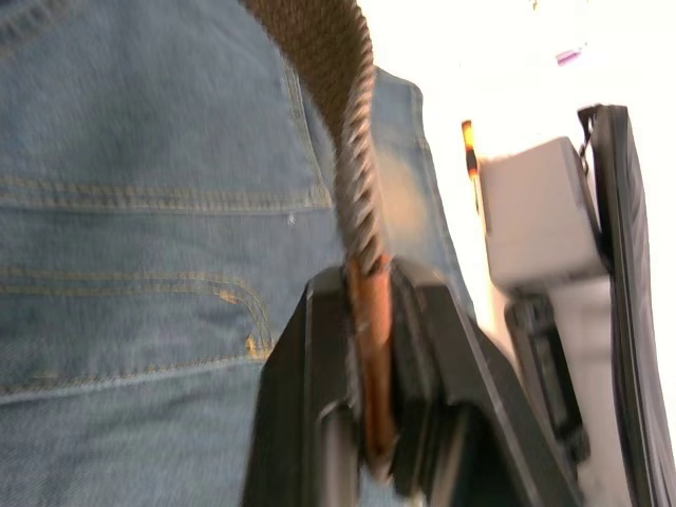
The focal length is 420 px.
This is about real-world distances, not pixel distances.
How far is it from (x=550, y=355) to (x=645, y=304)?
14.5cm

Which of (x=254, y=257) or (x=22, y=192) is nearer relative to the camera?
(x=22, y=192)

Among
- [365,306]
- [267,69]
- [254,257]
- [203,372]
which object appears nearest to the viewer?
[365,306]

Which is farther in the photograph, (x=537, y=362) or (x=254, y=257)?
(x=537, y=362)

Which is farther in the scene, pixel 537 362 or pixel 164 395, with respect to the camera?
pixel 537 362

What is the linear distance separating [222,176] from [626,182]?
0.431m

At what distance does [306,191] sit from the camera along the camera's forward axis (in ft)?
0.885

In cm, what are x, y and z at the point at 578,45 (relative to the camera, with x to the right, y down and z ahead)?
(34.6, -29.5, 59.5)

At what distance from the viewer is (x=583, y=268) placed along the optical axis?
47.3 cm

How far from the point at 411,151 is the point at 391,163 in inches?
1.94

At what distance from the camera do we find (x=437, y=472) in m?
0.062

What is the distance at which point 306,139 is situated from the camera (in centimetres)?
28.4

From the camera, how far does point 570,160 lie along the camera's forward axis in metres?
0.502

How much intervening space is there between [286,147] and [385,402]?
0.226m

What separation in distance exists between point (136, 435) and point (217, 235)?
0.311ft

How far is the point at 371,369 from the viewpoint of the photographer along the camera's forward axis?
0.213ft

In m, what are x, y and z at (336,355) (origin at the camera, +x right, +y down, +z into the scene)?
(0.000, 0.016, 0.062)

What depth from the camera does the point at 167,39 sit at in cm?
21.2

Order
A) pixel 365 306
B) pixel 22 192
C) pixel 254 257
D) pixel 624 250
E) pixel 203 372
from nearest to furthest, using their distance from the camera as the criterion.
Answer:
pixel 365 306 < pixel 22 192 < pixel 203 372 < pixel 254 257 < pixel 624 250

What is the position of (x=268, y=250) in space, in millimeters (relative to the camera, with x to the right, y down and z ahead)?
(-38, 0, 230)

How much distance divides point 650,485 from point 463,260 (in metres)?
0.250

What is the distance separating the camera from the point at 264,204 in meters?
0.239

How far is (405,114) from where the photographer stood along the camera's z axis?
43.3 cm
